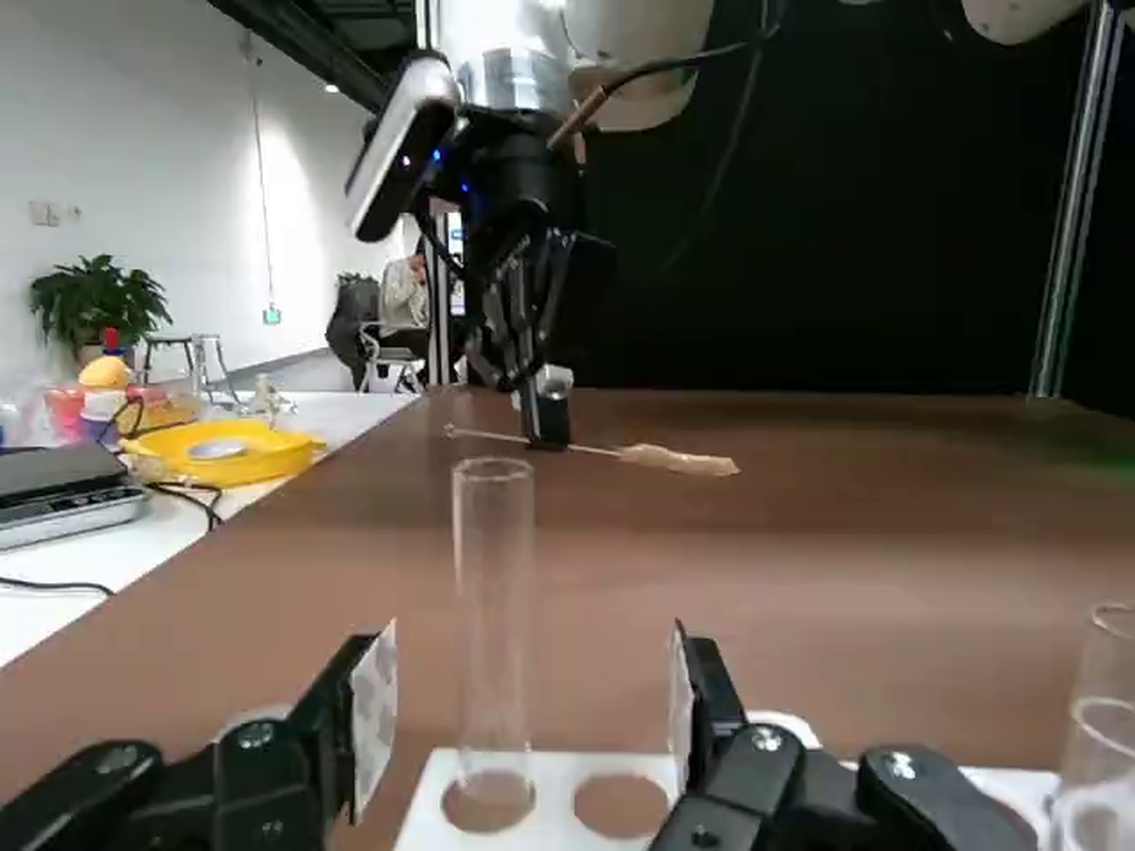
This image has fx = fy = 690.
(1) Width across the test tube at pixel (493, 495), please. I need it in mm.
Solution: Looks like 17mm.
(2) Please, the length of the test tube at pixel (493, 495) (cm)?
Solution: Probably 9cm.
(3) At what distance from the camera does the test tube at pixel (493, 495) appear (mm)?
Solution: 153mm, roughly.
